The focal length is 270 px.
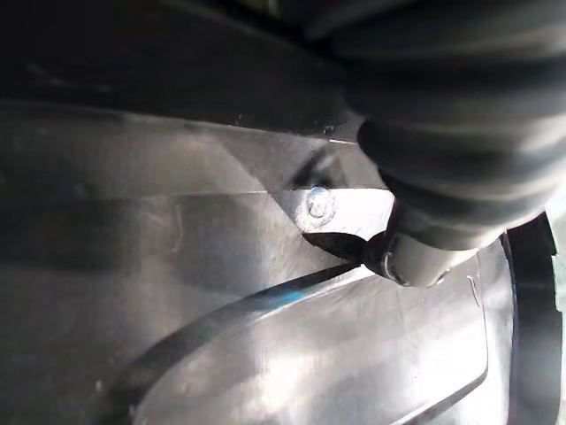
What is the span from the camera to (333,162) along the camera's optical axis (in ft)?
0.336

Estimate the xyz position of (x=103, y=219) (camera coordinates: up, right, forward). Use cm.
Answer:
(0.1, -5.1, 7.2)

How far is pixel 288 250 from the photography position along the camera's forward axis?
0.095 m

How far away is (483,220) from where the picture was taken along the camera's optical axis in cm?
5.7

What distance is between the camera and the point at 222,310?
88mm

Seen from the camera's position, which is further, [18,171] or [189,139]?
[189,139]

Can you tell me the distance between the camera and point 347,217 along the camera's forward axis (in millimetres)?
106

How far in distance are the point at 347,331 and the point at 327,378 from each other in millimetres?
22

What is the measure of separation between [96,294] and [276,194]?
0.058 meters

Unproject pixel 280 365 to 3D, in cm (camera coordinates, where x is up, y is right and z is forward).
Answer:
(-5.3, -0.4, 10.0)

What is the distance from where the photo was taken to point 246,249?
89mm

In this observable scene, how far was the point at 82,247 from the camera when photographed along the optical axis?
6.9 centimetres

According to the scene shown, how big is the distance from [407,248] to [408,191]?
18 millimetres

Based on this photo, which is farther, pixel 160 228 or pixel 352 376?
pixel 352 376

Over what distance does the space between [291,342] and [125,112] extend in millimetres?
95

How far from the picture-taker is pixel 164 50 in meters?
0.054

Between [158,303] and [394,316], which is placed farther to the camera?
[394,316]

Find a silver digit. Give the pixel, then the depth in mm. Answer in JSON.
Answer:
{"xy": [416, 259], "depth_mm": 75}
